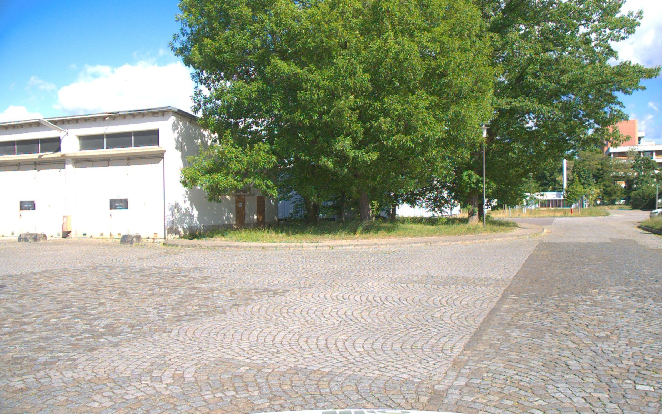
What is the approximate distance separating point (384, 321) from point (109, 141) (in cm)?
2619

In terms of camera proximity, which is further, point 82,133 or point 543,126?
point 543,126

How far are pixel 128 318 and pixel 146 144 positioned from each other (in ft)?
63.2

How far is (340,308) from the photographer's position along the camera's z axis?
8.23 meters

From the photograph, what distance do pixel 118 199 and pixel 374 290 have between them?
19643mm

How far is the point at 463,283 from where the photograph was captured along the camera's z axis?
10.8 m

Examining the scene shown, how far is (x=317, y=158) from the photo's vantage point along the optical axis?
21924 millimetres

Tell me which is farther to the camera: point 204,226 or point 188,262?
point 204,226

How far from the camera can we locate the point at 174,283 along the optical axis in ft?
37.8

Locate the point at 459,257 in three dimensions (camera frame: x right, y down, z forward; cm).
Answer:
(348, 146, 1573)

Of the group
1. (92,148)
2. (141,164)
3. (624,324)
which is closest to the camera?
(624,324)

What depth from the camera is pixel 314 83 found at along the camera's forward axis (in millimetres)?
19913

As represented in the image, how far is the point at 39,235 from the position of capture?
25.0 m

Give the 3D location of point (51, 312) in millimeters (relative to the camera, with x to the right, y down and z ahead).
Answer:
(-4292, 1562, 8393)

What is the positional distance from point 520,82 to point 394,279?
2896cm

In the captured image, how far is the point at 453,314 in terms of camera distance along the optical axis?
25.3 feet

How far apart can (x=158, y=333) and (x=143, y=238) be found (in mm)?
17442

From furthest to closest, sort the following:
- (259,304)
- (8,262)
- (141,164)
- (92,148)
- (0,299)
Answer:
(92,148), (141,164), (8,262), (0,299), (259,304)

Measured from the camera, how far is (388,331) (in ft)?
22.1

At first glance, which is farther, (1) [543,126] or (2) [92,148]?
(1) [543,126]

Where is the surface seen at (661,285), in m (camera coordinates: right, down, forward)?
(5.93, 1.42, 10.16)

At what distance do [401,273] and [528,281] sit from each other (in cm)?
273

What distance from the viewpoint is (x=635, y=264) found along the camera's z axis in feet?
44.1
